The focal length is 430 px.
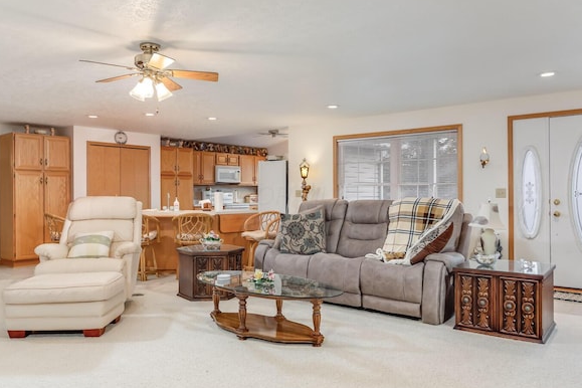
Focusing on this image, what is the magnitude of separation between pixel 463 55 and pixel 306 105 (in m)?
2.31

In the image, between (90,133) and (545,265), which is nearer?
(545,265)

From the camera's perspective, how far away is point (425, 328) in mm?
3480

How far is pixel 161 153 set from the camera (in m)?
8.29

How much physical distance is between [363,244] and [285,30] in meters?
2.32

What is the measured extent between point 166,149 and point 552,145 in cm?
634

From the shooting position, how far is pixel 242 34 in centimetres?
311

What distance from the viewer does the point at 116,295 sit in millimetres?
3480

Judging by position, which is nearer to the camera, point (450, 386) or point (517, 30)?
point (450, 386)

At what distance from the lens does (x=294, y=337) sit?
122 inches

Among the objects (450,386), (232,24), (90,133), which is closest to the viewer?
(450,386)

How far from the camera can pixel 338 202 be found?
4.88m

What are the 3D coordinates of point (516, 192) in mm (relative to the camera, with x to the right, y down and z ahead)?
(2702, -18, 5257)

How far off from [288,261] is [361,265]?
0.79 m

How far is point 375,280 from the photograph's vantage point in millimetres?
3853

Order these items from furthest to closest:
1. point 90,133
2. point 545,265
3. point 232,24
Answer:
1. point 90,133
2. point 545,265
3. point 232,24

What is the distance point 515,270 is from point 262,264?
2.41 m

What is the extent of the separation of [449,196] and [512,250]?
1.01 metres

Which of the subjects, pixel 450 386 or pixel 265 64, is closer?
pixel 450 386

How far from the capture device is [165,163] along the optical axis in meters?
8.32

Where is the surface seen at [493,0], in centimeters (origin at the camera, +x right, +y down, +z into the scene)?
(121, -116, 262)

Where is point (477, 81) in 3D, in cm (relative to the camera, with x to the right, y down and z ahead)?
(192, -115, 449)

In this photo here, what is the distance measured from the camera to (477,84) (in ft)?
15.1
